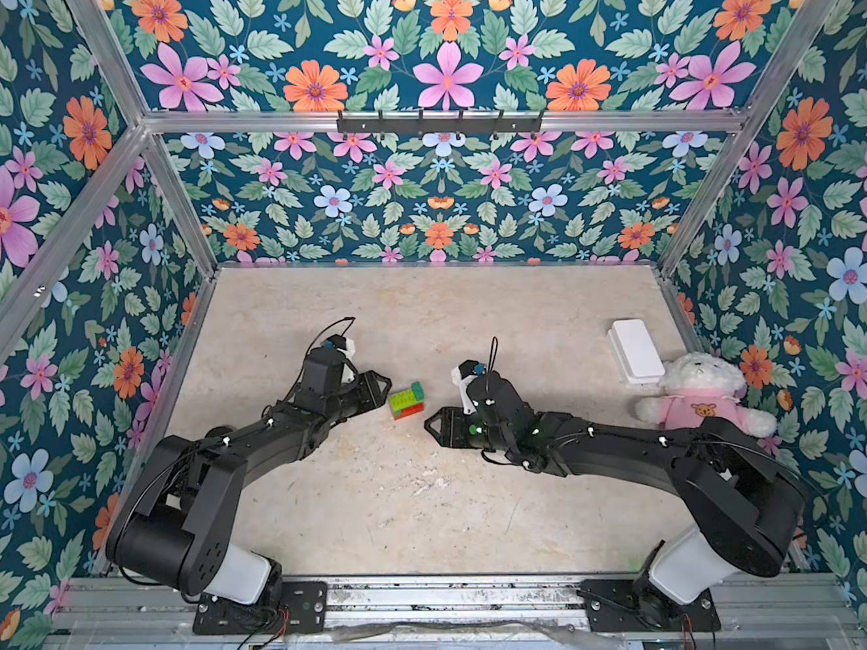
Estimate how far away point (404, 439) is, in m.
0.935
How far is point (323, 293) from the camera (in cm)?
116.7
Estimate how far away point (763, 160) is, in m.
0.931
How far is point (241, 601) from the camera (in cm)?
61.5
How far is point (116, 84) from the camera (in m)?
0.874
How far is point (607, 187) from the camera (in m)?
1.093
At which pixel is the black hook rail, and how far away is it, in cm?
(382, 125), 94.4 cm
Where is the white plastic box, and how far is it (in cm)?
(632, 342), 101.7 cm
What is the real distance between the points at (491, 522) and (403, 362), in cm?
36.3
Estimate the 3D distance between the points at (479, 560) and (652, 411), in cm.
42.4
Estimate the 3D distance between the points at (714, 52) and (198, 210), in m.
1.108
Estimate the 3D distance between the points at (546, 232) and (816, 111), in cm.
53.7
